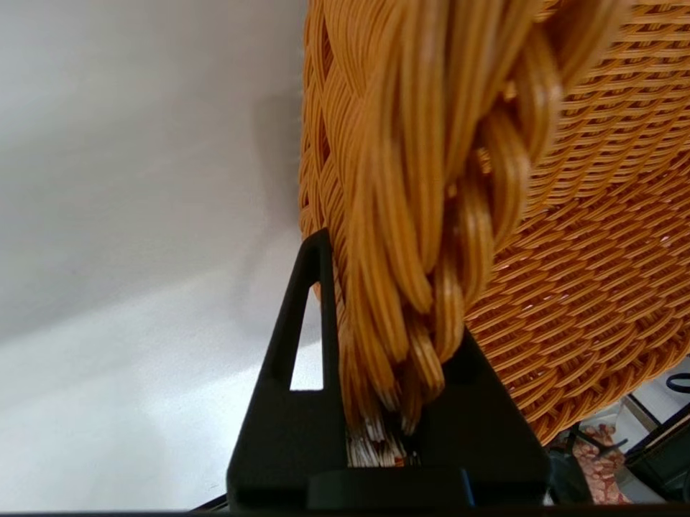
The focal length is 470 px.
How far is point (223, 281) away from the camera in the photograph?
0.176m

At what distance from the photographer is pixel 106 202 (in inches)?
5.20

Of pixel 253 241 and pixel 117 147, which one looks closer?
pixel 117 147

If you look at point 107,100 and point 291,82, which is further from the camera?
point 291,82

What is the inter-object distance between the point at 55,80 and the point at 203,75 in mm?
35

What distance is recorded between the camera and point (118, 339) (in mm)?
171

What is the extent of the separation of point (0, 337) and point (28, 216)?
50 millimetres

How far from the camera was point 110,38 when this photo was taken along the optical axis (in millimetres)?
106

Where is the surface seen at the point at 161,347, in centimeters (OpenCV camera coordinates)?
(-7.5, 3.6, 18.4)

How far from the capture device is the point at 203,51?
117 mm

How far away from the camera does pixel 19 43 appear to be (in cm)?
9.8

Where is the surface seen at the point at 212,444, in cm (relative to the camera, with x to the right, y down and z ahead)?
(-7.5, 10.5, 25.7)

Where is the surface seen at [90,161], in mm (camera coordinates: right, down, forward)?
(-69, -26, 122)

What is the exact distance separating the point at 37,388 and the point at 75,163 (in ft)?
0.321

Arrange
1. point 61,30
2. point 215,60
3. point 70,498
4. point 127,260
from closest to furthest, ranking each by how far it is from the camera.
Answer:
point 61,30, point 215,60, point 127,260, point 70,498

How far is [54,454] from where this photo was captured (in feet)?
0.650

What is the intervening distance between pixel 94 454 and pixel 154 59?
187 mm

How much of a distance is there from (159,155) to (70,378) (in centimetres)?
10.1

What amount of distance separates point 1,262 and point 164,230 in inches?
1.80

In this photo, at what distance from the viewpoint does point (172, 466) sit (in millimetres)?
252

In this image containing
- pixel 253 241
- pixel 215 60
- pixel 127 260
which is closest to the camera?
pixel 215 60

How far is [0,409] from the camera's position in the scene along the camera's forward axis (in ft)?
0.544

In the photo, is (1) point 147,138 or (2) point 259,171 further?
(2) point 259,171
